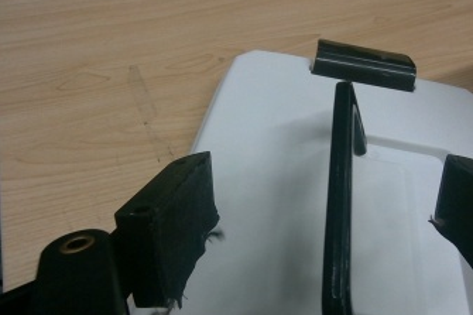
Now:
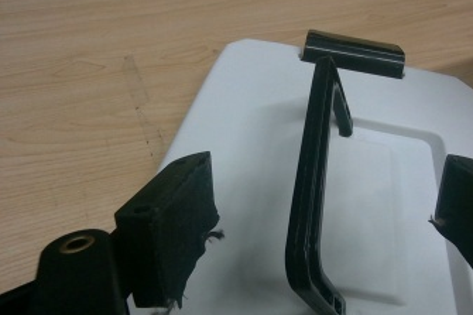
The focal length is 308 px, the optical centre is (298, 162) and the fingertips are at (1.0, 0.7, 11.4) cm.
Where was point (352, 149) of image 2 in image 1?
[366, 168]
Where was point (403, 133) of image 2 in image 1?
[415, 150]
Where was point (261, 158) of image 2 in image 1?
[279, 181]
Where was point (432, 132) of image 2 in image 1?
[444, 148]
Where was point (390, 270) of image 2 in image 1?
[408, 294]
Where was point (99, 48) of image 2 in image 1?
[102, 58]
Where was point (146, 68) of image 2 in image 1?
[151, 79]
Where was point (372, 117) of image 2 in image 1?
[385, 135]
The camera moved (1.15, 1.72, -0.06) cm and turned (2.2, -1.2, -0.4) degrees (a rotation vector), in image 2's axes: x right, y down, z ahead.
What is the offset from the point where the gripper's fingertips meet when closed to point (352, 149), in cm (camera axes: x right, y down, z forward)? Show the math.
Match in image 1: (366, 168)
Lens distortion: small
With the camera's turn undone = (366, 168) rotated by (-2.2, 1.2, 0.4) degrees = (373, 180)
Parallax in y = 180 − 149 = 31 px
Pixels from centre = 180 − 162 = 18 px
Depth = (focal length × move down − pixels from centre × move ahead) ÷ parallax = (308 × 1.72 − 18 × (-0.06)) ÷ 31 = (529.76 − (-1.08)) ÷ 31 = 530.84 ÷ 31 = 17.1 cm
Right of the camera = (x − centre x) × depth ÷ focal length = (352 − 298) × 17.1 ÷ 308 = 3.0 cm
Down from the camera = (y − centre y) × depth ÷ focal length = (149 − 162) × 17.1 ÷ 308 = -0.7 cm
Offset = (right, down, depth) − fingertips = (3.0, -0.7, 17.1) − (1.0, 0.7, 11.4) = (2.0, -1.4, 5.7) cm
Between the fingers? no
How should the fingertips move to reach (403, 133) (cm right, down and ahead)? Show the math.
Match in image 1: (415, 150)
Lens distortion: small
With the camera's turn undone = (415, 150) rotated by (-2.2, 1.2, 0.4) degrees = (422, 163)
Parallax in y = 163 − 133 = 30 px
Pixels from centre = 163 − 162 = 1 px
Depth = (focal length × move down − pixels from centre × move ahead) ÷ parallax = (308 × 1.72 − 1 × (-0.06)) ÷ 30 = (529.76 − (-0.06)) ÷ 30 = 529.82 ÷ 30 = 17.7 cm
Right of the camera = (x − centre x) × depth ÷ focal length = (403 − 298) × 17.7 ÷ 308 = 6.0 cm
Down from the camera = (y − centre y) × depth ÷ focal length = (133 − 162) × 17.7 ÷ 308 = -1.7 cm
Offset = (right, down, depth) − fingertips = (6.0, -1.7, 17.7) − (1.0, 0.7, 11.4) = (5.0, -2.4, 6.3) cm
Between the fingers? no
